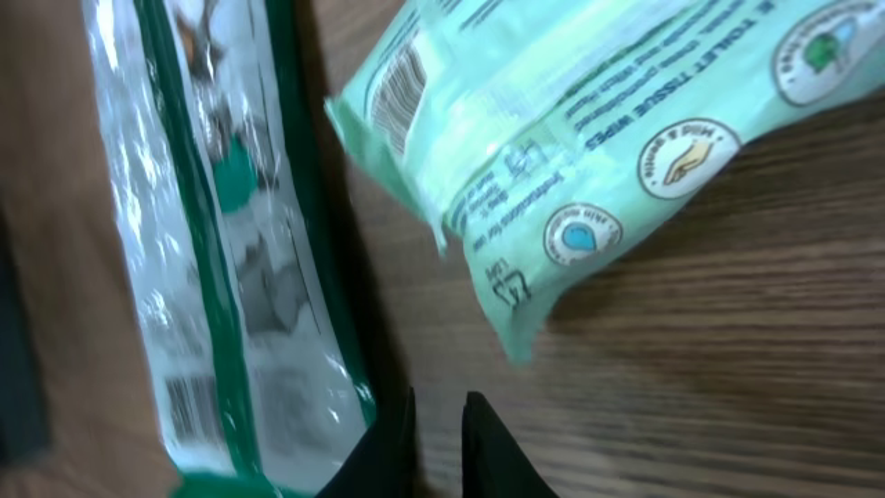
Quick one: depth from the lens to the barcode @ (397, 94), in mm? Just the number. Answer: 98
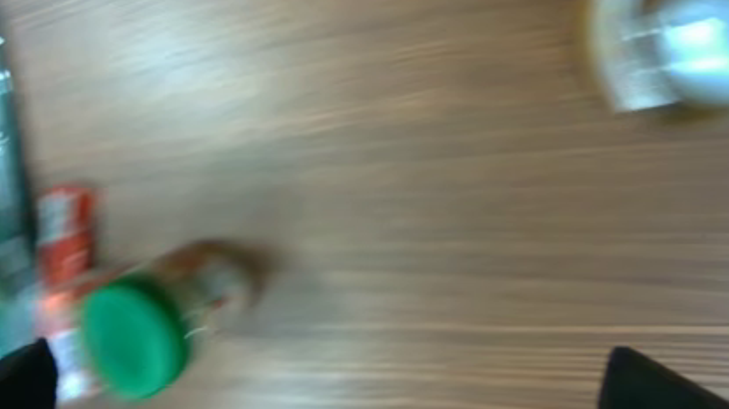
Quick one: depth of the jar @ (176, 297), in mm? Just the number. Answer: 302
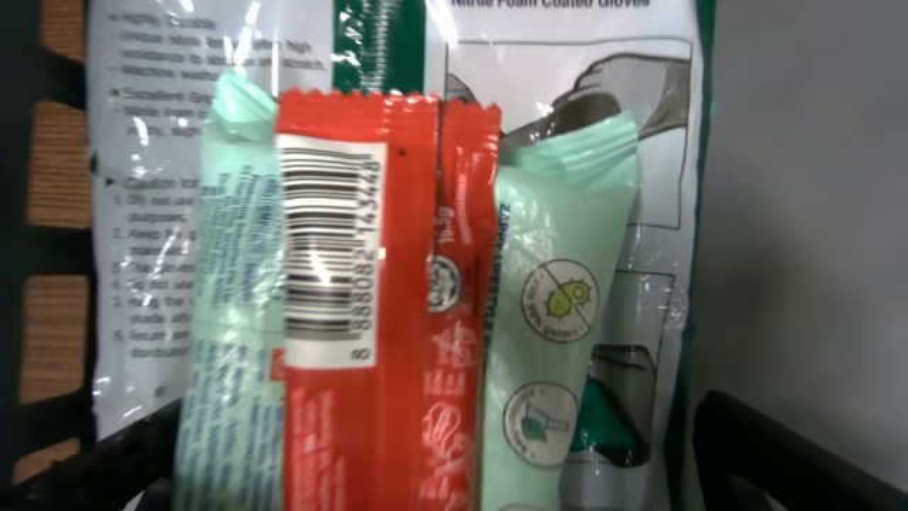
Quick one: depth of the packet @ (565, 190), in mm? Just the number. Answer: 73
